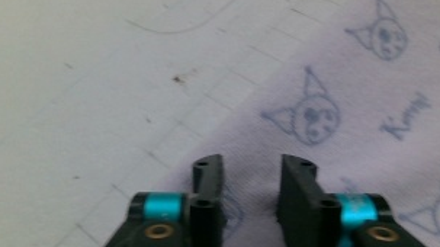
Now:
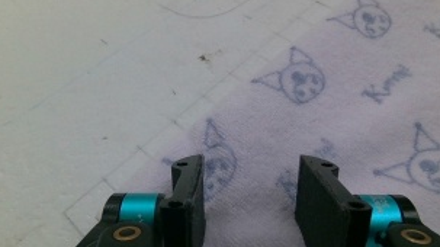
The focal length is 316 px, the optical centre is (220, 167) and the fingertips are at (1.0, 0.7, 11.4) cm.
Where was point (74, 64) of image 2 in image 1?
[38, 94]
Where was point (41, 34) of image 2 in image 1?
out of view
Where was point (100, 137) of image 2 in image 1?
[71, 176]
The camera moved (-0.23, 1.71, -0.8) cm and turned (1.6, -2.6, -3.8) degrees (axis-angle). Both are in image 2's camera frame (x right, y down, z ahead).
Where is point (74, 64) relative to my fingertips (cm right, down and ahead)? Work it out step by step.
Match in image 1: (38, 94)
Lens distortion: small
Without the rotation = (38, 94) rotated by (-1.6, 2.6, 3.8) degrees = (62, 94)
Shift in y = 94 − 64 = 30 px
Pixels from centre = 94 − 167 = -73 px
Depth = (focal length × move down − pixels from centre × move ahead) / shift = (316 × 1.71 − (-73) × (-0.8)) / 30 = (540.36 − 58.4) / 30 = 481.96 / 30 = 16.1 cm
Right of the camera = (x − centre x) × depth / focal length = (74 − 220) × 16.1 / 316 = -7.4 cm
Down from the camera = (y − centre y) × depth / focal length = (64 − 167) × 16.1 / 316 = -5.2 cm
From the fingertips = (right, down, depth) − fingertips = (-7.4, -5.2, 16.1) − (1.0, 0.7, 11.4) = (-8.4, -5.9, 4.7) cm
If I closed now, would that point be between the fingertips? no
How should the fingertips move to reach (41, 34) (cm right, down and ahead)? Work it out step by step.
Match in image 1: out of view, so can't triangulate
Depth ≈ 17.7 cm
Right of the camera ≈ -10.2 cm
Down from the camera ≈ -7.5 cm
From the fingertips = (right, down, depth) − fingertips = (-10.2, -7.5, 17.7) − (1.0, 0.7, 11.4) = (-11.2, -8.2, 6.3) cm
If I closed now, would that point be between the fingertips? no
